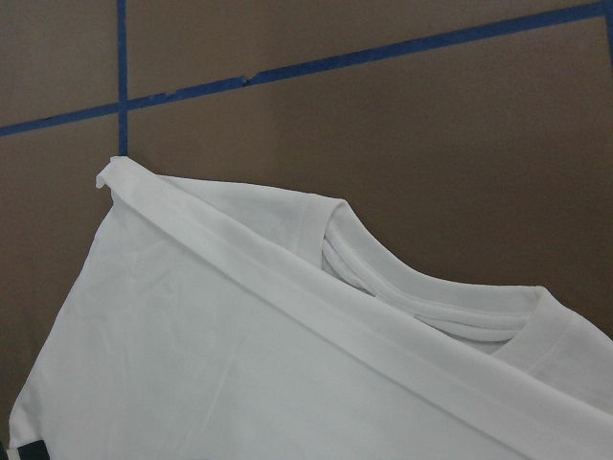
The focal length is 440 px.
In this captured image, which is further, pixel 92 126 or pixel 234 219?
pixel 92 126

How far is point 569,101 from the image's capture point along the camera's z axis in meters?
0.29

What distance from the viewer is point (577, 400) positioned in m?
0.26

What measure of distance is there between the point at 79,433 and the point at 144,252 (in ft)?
0.54

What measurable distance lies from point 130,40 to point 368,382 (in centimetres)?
36.5

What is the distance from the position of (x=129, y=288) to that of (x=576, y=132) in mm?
360

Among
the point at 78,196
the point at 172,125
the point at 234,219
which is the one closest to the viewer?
the point at 234,219

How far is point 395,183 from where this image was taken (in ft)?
1.06

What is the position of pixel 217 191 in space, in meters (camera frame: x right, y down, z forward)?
(-0.074, -0.031, 0.363)

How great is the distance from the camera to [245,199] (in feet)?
1.16

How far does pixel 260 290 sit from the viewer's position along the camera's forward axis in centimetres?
34.4

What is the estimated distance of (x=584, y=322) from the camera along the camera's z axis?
0.27 m

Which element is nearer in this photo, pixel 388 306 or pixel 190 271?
pixel 388 306

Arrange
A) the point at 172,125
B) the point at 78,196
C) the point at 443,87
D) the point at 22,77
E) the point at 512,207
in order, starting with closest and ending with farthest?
the point at 512,207 < the point at 443,87 < the point at 172,125 < the point at 78,196 < the point at 22,77

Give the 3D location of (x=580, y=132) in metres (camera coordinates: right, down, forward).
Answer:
(0.178, -0.062, 0.287)

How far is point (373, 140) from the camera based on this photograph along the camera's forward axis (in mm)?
330

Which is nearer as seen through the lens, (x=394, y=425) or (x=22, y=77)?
(x=394, y=425)

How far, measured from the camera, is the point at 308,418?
0.32 m

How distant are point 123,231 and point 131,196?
3.1cm

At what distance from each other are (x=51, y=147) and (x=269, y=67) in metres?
0.23

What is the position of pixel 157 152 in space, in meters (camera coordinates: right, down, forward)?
(-0.132, -0.067, 0.390)

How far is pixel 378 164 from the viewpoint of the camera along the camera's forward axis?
327 millimetres

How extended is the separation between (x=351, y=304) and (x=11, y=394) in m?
0.34
